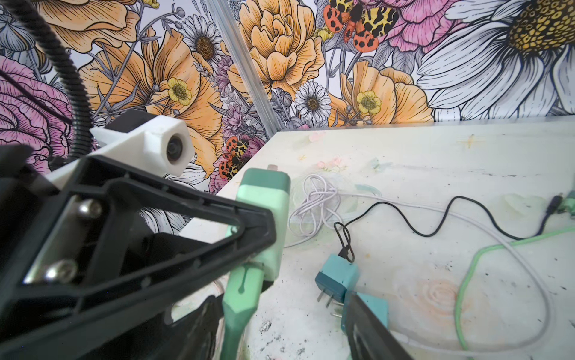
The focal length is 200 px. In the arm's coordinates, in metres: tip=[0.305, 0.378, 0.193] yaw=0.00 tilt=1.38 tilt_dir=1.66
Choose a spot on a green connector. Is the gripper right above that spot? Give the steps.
Green connector: pixel (241, 299)
Going straight down, the gripper lands at: (279, 305)
Gap right in the image ≈ -0.008 m
Gap up in the image ≈ -0.005 m (as if seen from straight overhead; perspective puts the point's pixel above the landing spot)
Image right, in the arm's axes = (cos(yaw), sin(yaw)) = (cos(0.00), sin(0.00)) = (1.000, 0.000)
Image up, in the arm's axes = (-sin(yaw), cos(yaw)) = (0.000, 1.000)
Move = gap right × image right + gap up × image up = -0.008 × (1.000, 0.000) + (-0.005) × (0.000, 1.000) = (-0.008, -0.005) m
Goal = tip + move = (0.305, 0.378) + (-0.008, -0.005) = (0.297, 0.373) m
Length of the move = √((-0.008)² + (-0.005)²) = 0.009 m
Lined up (within 0.02 m)? 0.009 < 0.02, so yes
